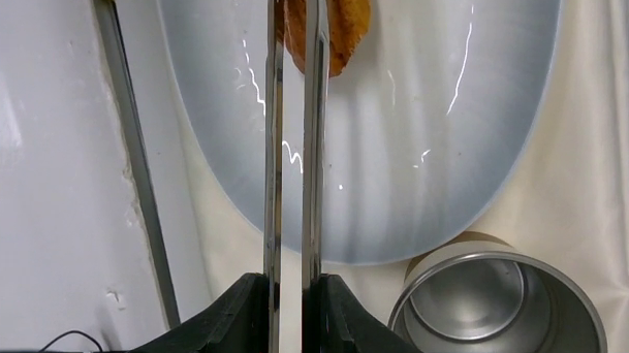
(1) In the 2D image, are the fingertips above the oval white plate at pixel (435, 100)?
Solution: no
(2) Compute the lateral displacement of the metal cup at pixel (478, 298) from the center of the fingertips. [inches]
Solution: 4.0 in to the right
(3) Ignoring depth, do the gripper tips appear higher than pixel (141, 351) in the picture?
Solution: yes
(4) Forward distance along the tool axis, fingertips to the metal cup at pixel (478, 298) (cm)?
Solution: roughly 3.6 cm
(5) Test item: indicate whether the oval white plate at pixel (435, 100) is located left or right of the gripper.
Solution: right
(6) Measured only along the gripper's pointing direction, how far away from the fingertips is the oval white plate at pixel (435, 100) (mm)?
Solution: roughly 105 mm
